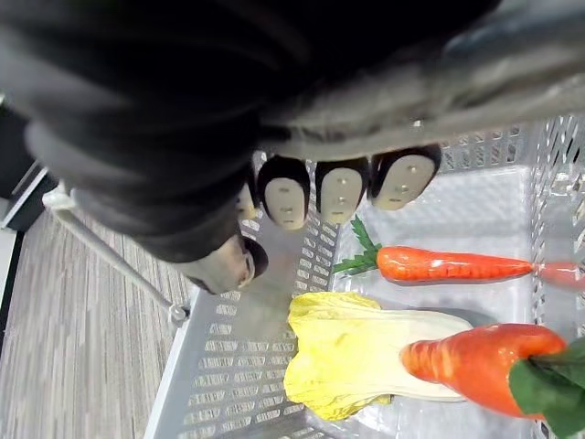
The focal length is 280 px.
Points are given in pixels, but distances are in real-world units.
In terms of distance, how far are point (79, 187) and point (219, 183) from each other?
30 millimetres

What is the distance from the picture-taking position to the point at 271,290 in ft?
0.871

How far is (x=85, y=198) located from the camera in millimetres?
65

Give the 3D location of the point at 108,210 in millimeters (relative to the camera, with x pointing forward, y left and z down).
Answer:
(67, 43, -5)

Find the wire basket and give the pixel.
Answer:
(229, 367)

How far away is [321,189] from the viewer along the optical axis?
9.8 cm

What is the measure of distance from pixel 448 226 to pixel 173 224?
1.025ft

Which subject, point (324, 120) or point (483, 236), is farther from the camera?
point (483, 236)

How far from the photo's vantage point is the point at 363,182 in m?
0.094

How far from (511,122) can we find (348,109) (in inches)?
1.21

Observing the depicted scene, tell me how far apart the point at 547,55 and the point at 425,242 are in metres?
0.294

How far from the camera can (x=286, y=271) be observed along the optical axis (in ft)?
0.914

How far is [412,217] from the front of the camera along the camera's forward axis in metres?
0.326

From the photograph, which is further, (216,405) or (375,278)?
(375,278)

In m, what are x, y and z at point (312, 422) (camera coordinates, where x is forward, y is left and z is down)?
(0.296, -0.028, 0.206)

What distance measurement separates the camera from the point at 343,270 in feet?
1.138

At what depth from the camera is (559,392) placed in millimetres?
88
